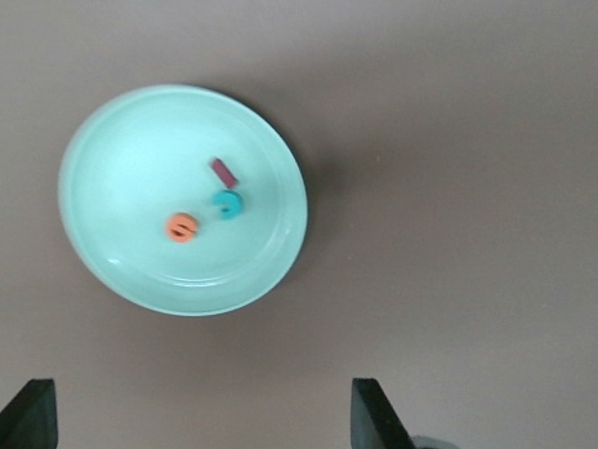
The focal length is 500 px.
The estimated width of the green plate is 0.197 metres.
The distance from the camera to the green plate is 0.402 metres.
